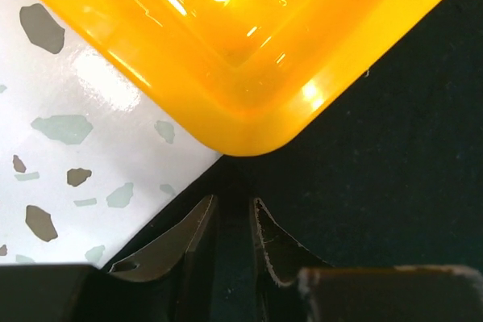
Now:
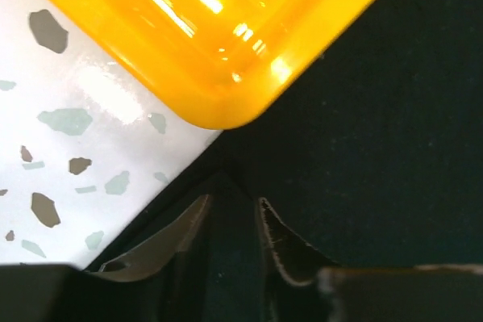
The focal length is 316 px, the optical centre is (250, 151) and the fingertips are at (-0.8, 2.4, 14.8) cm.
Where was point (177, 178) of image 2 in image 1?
[185, 190]
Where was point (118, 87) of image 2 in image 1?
[120, 92]
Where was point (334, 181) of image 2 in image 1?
[354, 195]
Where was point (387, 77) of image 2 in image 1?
[417, 85]
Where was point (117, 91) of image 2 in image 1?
[119, 96]
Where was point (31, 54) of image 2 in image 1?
[22, 54]
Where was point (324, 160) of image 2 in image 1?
[344, 173]
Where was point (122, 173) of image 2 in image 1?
[125, 185]
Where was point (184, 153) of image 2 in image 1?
[193, 164]
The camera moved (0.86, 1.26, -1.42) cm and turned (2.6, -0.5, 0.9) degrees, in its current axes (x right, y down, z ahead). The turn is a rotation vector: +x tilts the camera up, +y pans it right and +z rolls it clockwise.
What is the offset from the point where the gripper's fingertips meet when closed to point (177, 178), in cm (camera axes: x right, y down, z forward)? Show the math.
Same point in image 1: (185, 190)
Lens distortion: small
Without the rotation = (185, 190) rotated by (-2.6, 0.5, -0.9) degrees = (188, 206)
Parallax in y = 206 - 178 = 28 px
Pixels from centre = 206 - 151 = 55 px
Depth = (focal length * move down - pixels from centre * move ahead) / parallax = (316 * 1.26 - 55 * (-1.42)) / 28 = (398.16 - (-78.1)) / 28 = 476.26 / 28 = 17.0 cm
Right of the camera = (x - centre x) * depth / focal length = (177 - 250) * 17.0 / 316 = -3.9 cm
Down from the camera = (y - centre y) * depth / focal length = (178 - 151) * 17.0 / 316 = 1.5 cm
From the fingertips = (right, down, depth) - fingertips = (-3.9, 1.5, 17.0) - (-0.8, 2.4, 14.8) = (-3.1, -0.9, 2.2) cm
Between the fingers? no
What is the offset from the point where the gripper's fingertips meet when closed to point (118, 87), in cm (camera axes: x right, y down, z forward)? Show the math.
Same point in image 1: (120, 92)
Lens distortion: small
Without the rotation = (120, 92) rotated by (-2.6, 0.5, -0.9) degrees = (123, 109)
Parallax in y = 109 - 87 = 22 px
Pixels from centre = 109 - 151 = -42 px
Depth = (focal length * move down - pixels from centre * move ahead) / parallax = (316 * 1.26 - (-42) * (-1.42)) / 22 = (398.16 - 59.64) / 22 = 338.52 / 22 = 15.4 cm
Right of the camera = (x - centre x) * depth / focal length = (118 - 250) * 15.4 / 316 = -6.4 cm
Down from the camera = (y - centre y) * depth / focal length = (87 - 151) * 15.4 / 316 = -3.1 cm
From the fingertips = (right, down, depth) - fingertips = (-6.4, -3.1, 15.4) - (-0.8, 2.4, 14.8) = (-5.6, -5.5, 0.6) cm
Between the fingers? no
